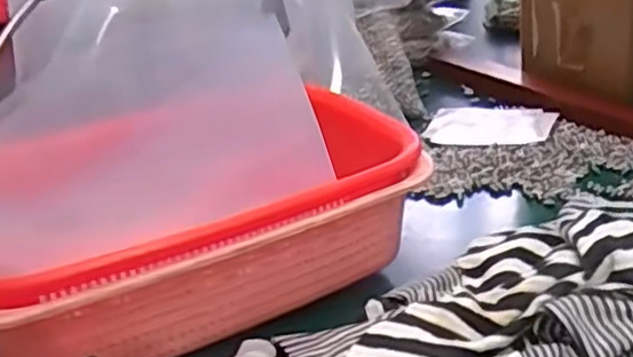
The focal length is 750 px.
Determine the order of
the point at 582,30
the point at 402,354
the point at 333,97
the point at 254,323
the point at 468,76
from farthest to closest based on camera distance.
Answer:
the point at 468,76, the point at 582,30, the point at 333,97, the point at 254,323, the point at 402,354

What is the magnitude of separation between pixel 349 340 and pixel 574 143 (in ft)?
1.121

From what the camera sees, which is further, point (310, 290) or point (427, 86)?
point (427, 86)

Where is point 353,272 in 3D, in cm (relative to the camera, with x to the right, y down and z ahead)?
(2.4, 5.9, 47.7)

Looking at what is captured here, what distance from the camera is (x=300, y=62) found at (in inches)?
25.71

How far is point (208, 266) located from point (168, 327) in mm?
43

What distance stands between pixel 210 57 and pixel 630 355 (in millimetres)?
411

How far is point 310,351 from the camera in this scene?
1.410 ft

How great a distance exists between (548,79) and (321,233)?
1.516 ft

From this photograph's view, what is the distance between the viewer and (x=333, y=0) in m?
0.638

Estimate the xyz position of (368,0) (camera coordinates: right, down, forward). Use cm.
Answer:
(5.8, -19.9, 82.4)

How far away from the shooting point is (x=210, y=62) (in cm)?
65.1

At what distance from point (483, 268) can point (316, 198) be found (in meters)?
0.126

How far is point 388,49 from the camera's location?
788 millimetres

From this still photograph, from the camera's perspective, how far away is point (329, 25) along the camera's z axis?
65.1cm

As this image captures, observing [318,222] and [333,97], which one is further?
[333,97]

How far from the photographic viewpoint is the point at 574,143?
0.661 m

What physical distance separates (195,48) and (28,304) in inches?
12.23

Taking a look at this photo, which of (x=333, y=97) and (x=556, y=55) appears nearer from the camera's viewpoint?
(x=333, y=97)

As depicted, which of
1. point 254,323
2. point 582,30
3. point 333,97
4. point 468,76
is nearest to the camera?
point 254,323

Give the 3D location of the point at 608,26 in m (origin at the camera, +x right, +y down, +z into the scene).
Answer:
(0.293, -0.152, 0.722)

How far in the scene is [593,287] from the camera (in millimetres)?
404

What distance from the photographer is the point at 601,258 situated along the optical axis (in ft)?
1.345
